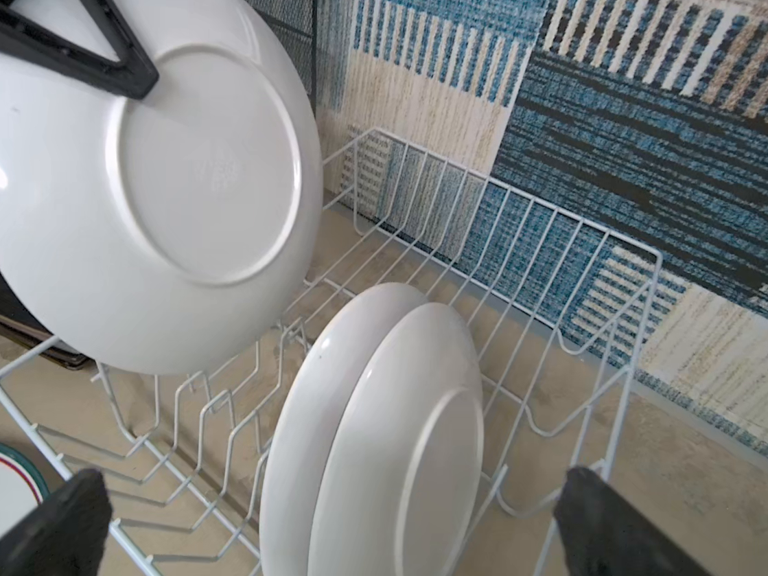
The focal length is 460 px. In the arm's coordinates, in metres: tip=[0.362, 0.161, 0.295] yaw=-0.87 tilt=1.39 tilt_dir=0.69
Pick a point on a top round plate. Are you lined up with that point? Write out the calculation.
Top round plate: at (147, 209)
Spot straight below the gripper: below the image
Error right in the image ≈ -0.077 m
Error up in the image ≈ 0.123 m
Image right, in the arm's axes = (cos(yaw), sin(yaw)) = (cos(-0.87), sin(-0.87)) = (0.645, -0.764)
Image up, in the arm's axes = (-sin(yaw), cos(yaw)) = (0.764, 0.645)
Move = error right · image right + error up · image up = -0.077 · (0.645, -0.764) + 0.123 · (0.764, 0.645) = (0.044, 0.138) m
New position = tip + move = (0.362, 0.161) + (0.044, 0.138) = (0.406, 0.299) m
Length of the move = √(0.044² + 0.138²) = 0.145 m
Lined up (within 0.02 m)? 0.145 ≥ 0.02, so no
